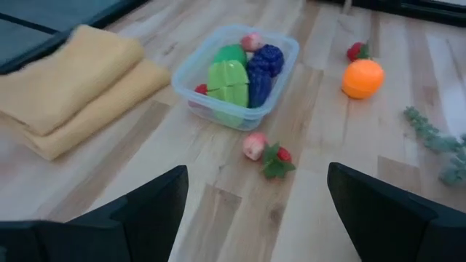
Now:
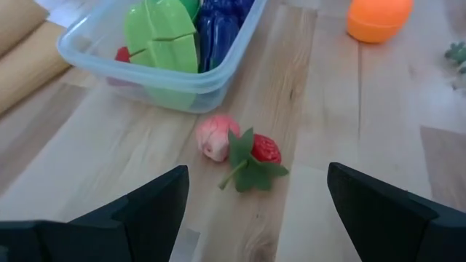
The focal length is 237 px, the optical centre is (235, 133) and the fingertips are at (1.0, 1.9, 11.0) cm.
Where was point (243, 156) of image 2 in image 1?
[272, 157]
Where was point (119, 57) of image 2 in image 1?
[198, 90]
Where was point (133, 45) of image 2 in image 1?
[211, 85]
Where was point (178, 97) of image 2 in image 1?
[232, 119]
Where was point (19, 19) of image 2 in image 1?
[130, 56]
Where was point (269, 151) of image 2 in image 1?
[286, 155]
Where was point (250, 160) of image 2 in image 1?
[275, 159]
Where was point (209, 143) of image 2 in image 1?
[251, 148]
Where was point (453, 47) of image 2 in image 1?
[407, 109]
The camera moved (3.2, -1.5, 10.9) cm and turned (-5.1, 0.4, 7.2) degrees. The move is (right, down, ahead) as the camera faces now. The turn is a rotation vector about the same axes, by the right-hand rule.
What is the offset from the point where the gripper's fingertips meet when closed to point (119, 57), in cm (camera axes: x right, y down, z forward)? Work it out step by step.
Match in image 1: (198, 90)
Lens distortion: small
Without the rotation = (198, 90) rotated by (5.1, -0.4, -7.2) degrees = (189, 73)
Shift in x = 189 − 119 = 70 px
Pixels from centre = 189 − 235 = -46 px
Depth = (focal length × move right − pixels from centre × move ahead) / shift = (237 × 3.2 − (-46) × 10.9) / 70 = (758.4 − (-501.4)) / 70 = 1259.8 / 70 = 18.0 cm
Right of the camera ≈ -8.9 cm
Down from the camera ≈ -5.9 cm
Offset = (right, down, depth) − fingertips = (-8.9, -5.9, 18.0) − (1.0, 1.9, 11.0) = (-9.9, -7.8, 7.0) cm
Is that point where the fingertips would close? no
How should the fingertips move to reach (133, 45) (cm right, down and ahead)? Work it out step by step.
Match in image 1: (211, 85)
Lens distortion: small
Without the rotation = (211, 85) rotated by (5.1, -0.4, -7.2) degrees = (201, 66)
Shift in x = 201 − 133 = 68 px
Pixels from centre = 201 − 235 = -34 px
Depth = (focal length × move right − pixels from centre × move ahead) / shift = (237 × 3.2 − (-34) × 10.9) / 68 = (758.4 − (-370.6)) / 68 = 1129 / 68 = 16.6 cm
Right of the camera = (x − centre x) × depth / focal length = (133 − 235) × 16.6 / 237 = -7.1 cm
Down from the camera = (y − centre y) × depth / focal length = (45 − 133) × 16.6 / 237 = -6.2 cm
Offset = (right, down, depth) − fingertips = (-7.1, -6.2, 16.6) − (1.0, 1.9, 11.0) = (-8.1, -8.1, 5.6) cm
Is that point where the fingertips would close? no
